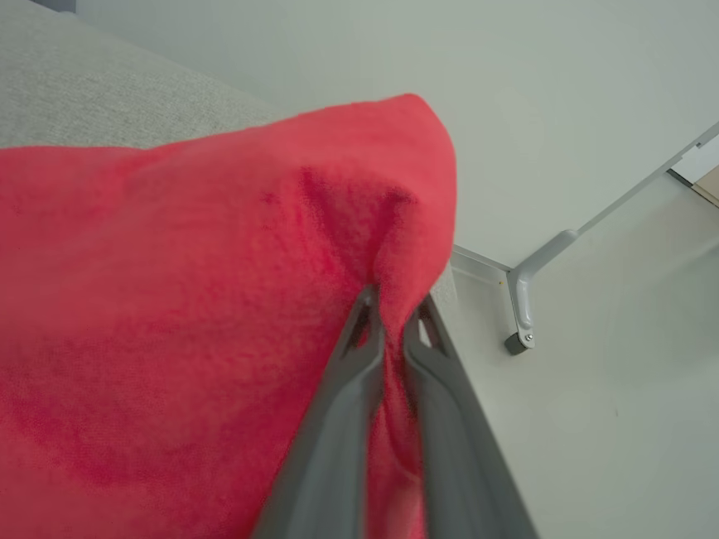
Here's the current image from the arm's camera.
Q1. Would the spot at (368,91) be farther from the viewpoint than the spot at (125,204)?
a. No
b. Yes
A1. b. Yes

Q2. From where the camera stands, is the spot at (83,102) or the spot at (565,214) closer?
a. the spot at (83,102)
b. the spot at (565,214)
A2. a. the spot at (83,102)

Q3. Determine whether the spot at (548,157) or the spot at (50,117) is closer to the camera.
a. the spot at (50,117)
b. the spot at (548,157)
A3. a. the spot at (50,117)

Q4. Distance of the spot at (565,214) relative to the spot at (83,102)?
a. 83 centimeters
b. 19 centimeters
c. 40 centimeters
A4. a. 83 centimeters

